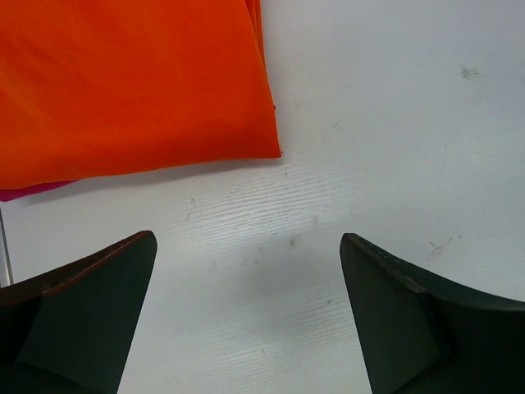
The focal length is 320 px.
Operator: For the part of the orange t-shirt at <117, 86> to be kept by the crop, which half of the frame should be trimmed off, right or left?
Robot: right
Operator: If the robot shifts sideways to the camera's right, does it go toward or away from the magenta cloth at <17, 194>?
Robot: away from
Operator: Which of the image's two halves, left or right, should you print if you want the part of the magenta cloth at <17, 194> out of the print?
Robot: right
